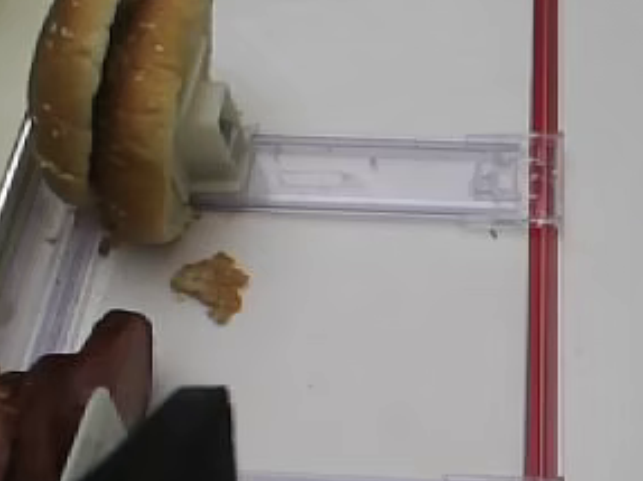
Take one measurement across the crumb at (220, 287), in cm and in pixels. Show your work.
Actual span: about 2.3 cm
Edges: (190, 264), (240, 302)
Span in the image = sqrt((240 - 190)^2 + (302 - 264)^2) = 63 px
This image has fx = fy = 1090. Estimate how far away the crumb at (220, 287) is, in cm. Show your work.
Depth = focal length * actual span / span in the image = 1090 * 2.3 / 63 = 39.8 cm
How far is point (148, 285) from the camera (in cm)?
37.8
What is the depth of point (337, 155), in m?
0.41
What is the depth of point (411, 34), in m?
0.44
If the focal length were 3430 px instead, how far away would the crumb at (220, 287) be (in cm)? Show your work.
Depth = focal length * actual span / span in the image = 3430 * 2.3 / 63 = 125.2 cm
